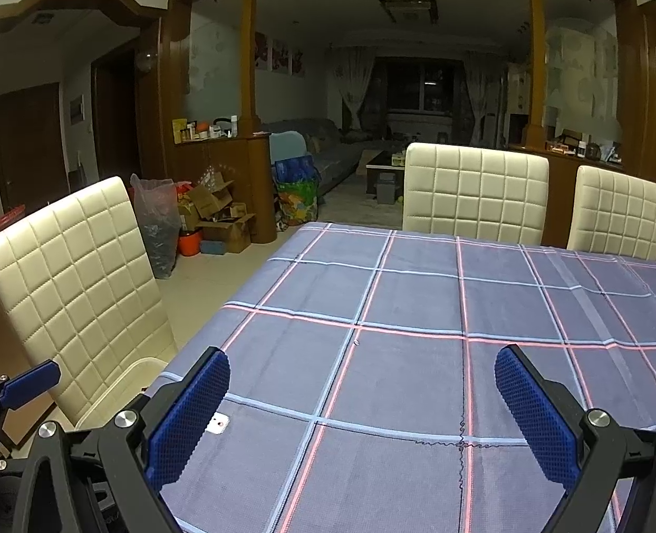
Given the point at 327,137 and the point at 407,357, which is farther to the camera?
the point at 327,137

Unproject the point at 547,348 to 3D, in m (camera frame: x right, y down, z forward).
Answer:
(0.299, 0.116, 0.363)

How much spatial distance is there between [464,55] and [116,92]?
17.384ft

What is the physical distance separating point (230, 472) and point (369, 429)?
0.474 ft

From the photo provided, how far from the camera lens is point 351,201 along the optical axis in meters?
3.530

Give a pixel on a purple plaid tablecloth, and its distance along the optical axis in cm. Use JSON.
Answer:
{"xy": [416, 304], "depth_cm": 48.6}

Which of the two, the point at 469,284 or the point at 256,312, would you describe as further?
the point at 469,284

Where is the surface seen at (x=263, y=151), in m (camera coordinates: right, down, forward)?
(-0.501, -0.871, 2.344)

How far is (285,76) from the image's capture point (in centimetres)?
406.3

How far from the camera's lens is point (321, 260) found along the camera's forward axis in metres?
0.625

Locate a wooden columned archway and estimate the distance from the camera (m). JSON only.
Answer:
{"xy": [536, 50], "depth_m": 1.417}

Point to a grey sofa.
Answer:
(331, 156)

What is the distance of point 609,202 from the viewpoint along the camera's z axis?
2.137ft

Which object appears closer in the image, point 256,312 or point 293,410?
point 293,410

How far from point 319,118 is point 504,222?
202.11 inches

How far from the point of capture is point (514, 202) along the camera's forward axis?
0.735 metres

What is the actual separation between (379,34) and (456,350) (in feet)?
18.417

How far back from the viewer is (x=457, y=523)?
19.0cm

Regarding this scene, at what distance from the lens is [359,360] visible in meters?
0.385

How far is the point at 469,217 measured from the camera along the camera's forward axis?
0.782 m
